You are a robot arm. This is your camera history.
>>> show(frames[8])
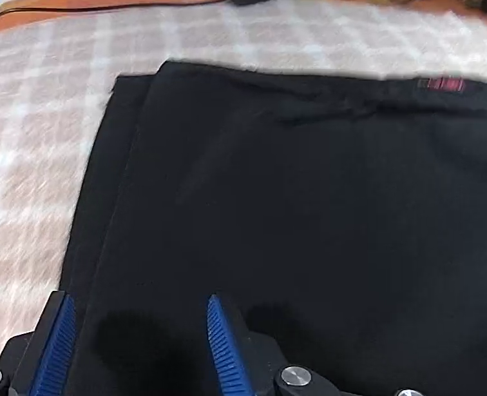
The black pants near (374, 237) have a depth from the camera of 6 inches.
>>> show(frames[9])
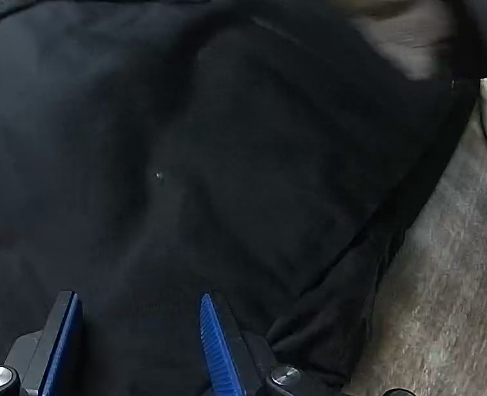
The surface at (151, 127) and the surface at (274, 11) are 6 inches apart.
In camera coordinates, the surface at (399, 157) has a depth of 8 inches.
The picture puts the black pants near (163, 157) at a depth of 6 inches.
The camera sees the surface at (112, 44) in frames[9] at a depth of 7 inches.
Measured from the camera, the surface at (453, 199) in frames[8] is 7 inches away.
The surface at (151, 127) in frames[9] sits 7 inches from the camera.
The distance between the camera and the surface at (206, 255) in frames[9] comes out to 6 inches.
